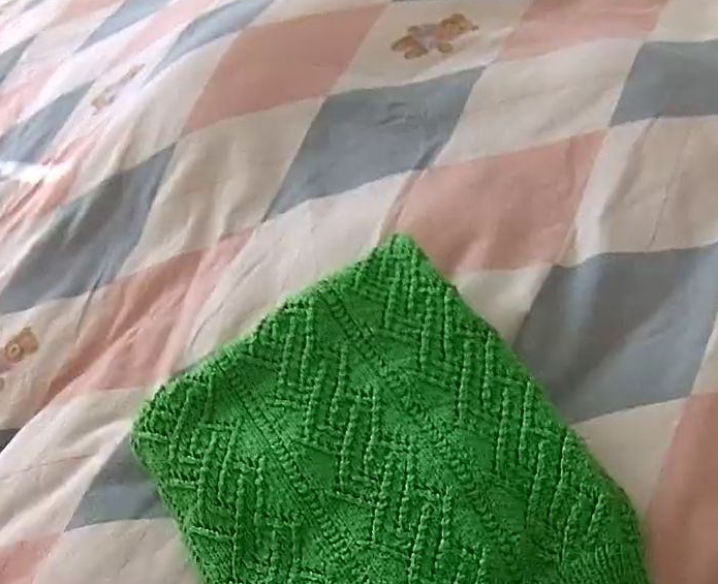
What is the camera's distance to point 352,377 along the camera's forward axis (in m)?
0.426

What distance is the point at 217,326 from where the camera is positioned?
0.543 meters

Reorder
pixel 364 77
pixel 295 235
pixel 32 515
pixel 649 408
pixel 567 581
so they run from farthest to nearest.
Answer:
1. pixel 364 77
2. pixel 295 235
3. pixel 32 515
4. pixel 649 408
5. pixel 567 581

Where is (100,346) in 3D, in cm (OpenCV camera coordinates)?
(-20.2, 3.6, 58.5)

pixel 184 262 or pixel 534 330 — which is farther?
pixel 184 262

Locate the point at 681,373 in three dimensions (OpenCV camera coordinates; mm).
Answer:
(182, 41, 411)

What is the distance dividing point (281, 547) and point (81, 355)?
0.952 feet

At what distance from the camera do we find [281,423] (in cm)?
41.7

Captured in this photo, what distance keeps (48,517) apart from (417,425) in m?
0.260

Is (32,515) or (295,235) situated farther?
(295,235)

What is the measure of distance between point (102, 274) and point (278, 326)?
0.250m

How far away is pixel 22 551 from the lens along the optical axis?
0.456m

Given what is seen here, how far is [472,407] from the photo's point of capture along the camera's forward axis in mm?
398

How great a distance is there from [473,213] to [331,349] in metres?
0.160

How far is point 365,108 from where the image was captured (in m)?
0.650

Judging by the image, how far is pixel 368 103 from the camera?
65.3 centimetres

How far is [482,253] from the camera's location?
50.7 centimetres

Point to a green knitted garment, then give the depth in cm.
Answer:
(392,510), 36.8 cm
